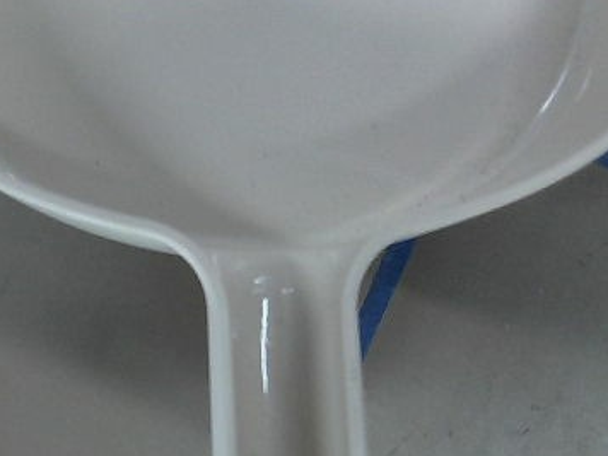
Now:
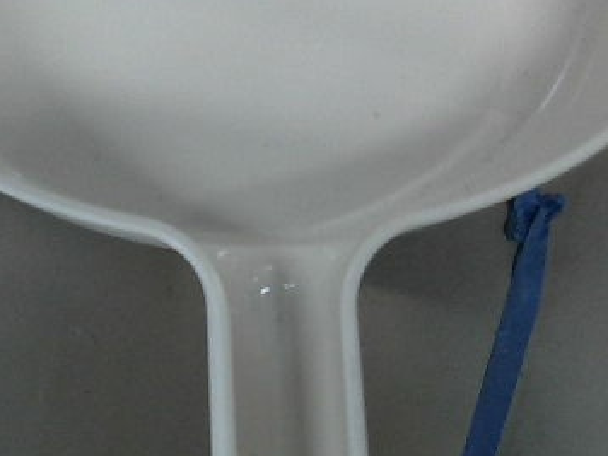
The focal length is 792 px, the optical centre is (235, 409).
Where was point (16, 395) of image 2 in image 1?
[44, 255]
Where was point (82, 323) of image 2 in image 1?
hidden
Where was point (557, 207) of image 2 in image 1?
hidden
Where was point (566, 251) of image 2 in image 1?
hidden
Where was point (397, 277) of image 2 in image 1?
hidden
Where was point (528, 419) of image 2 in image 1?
[396, 321]
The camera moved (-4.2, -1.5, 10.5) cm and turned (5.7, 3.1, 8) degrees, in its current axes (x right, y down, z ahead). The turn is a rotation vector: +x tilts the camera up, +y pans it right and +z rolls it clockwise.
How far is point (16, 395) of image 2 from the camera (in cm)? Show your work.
Match in image 1: (44, 255)
Lens distortion: small
Corrected for the turn = (44, 255) rotated by (-5.7, -3.1, -8) degrees = (-13, 365)
Disparity in y = 365 - 395 = -30 px
Pixels from centre = 365 - 409 = -44 px
Depth = (focal length * move down - pixels from centre * move ahead) / disparity = (792 * (-1.5) - (-44) * 10.5) / (-30) = (-1188 - (-462)) / (-30) = -726 / (-30) = 24.2 cm
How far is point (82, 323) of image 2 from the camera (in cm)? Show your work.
Match in image 1: hidden, so can't triangulate
Depth by eye ~ 23.8 cm
